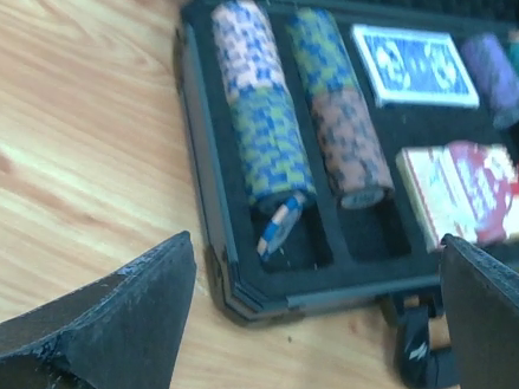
Along where the gripper points, the separation between its tips and the tilted chip is 7.1cm.
The lateral shift required before the jaws line up with the tilted chip is 1.9cm left.
Of the blue card deck at (414, 64) and the red card deck at (467, 192), the one closer to the gripper's fingertips is the red card deck.
